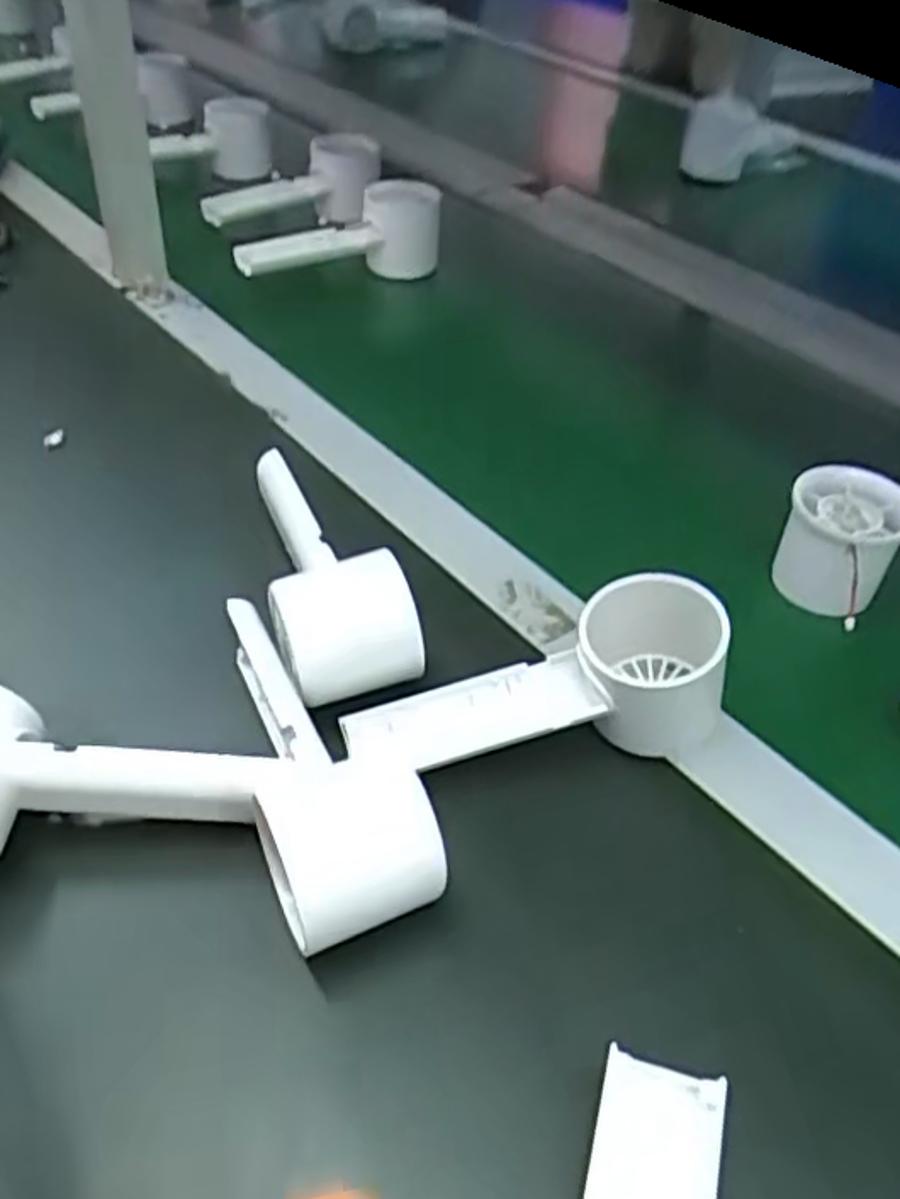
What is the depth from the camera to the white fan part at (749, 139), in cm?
86.5
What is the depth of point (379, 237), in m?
0.652
